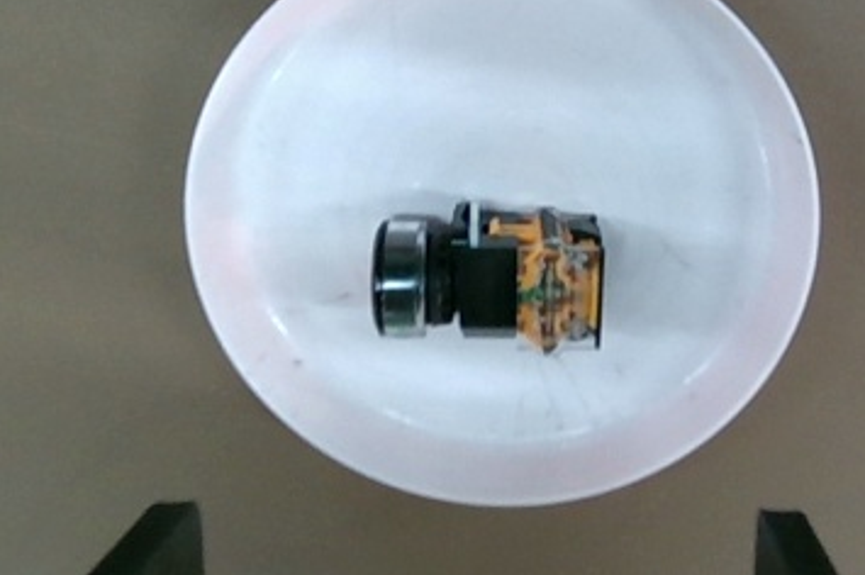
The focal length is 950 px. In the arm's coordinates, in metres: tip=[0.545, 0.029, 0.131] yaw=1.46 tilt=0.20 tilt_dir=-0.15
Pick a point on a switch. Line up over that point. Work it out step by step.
Switch: pixel (498, 281)
Spot straight below the gripper: (510, 279)
Offset right in the picture ≈ -0.004 m
Offset up in the picture ≈ 0.000 m
Picture right, in the arm's axes = (cos(yaw), sin(yaw)) = (cos(1.46), sin(1.46)) = (0.111, 0.994)
Picture up, in the arm's axes = (-sin(yaw), cos(yaw)) = (-0.994, 0.111)
Move = offset right × picture right + offset up × picture up = -0.004 × (0.111, 0.994) + 0.000 × (-0.994, 0.111) = (0.000, -0.004) m
Target = tip + move = (0.545, 0.029) + (0.000, -0.004) = (0.545, 0.025) m
Length of the move = √(0.000² + (-0.004)²) = 0.004 m
Lined up before moving (within 0.02 m)? 0.004 < 0.02, so yes
